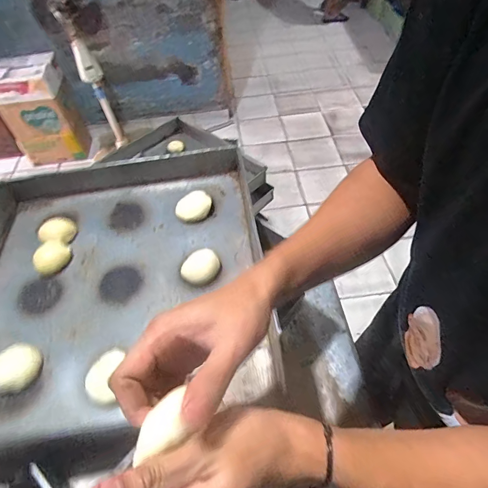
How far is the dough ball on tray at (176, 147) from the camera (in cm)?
126.7
